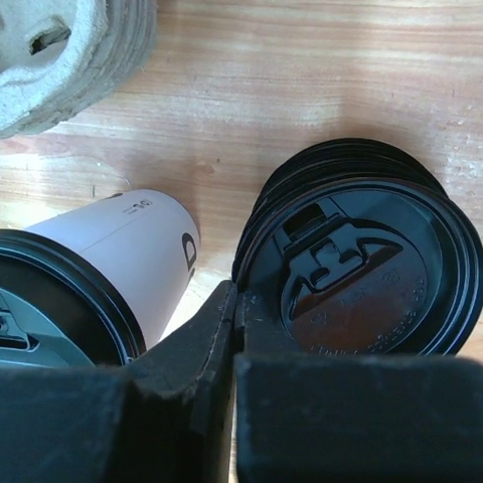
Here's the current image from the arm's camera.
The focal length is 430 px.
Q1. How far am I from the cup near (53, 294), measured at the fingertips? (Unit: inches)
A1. 2.3in

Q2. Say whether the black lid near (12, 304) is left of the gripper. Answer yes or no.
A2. yes

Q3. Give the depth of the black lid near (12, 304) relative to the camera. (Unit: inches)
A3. 5.2in

